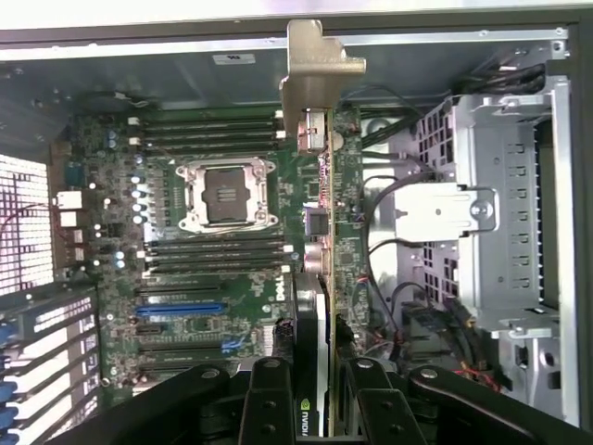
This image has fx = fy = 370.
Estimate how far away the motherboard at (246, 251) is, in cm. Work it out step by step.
Physical size ≈ 29.8 cm
Opposite edges: (70, 261), (360, 245)
Size in pixels = √((360 - 70)² + (261 - 245)²) = 290 px
Distance from the camera = focal length × physical size / size in pixels = 370 × 29.8 / 290 = 38.0 cm
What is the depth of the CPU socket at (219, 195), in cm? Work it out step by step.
Physical size ≈ 8.4 cm
Opposite edges: (186, 197), (267, 193)
Size in pixels = √((267 - 186)² + (197 - 193)²) = 81 px
Distance from the camera = focal length × physical size / size in pixels = 370 × 8.4 / 81 = 38.4 cm
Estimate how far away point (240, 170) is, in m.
0.378
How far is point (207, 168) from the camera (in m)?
0.377
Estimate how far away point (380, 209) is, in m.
0.392
